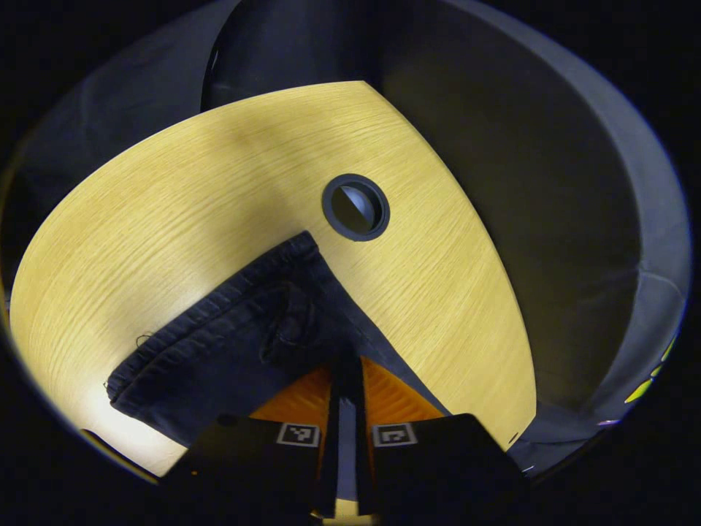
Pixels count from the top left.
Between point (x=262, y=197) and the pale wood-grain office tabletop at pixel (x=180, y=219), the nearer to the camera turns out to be the pale wood-grain office tabletop at pixel (x=180, y=219).
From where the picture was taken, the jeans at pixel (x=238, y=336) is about 13.2 cm away.
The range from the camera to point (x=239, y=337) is 13.2 cm.
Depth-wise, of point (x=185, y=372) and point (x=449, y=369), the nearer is point (x=185, y=372).
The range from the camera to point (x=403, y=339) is 19.9 cm.
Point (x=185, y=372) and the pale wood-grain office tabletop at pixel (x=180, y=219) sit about 11.7 cm from each other.
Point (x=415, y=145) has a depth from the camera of 24.3 cm.
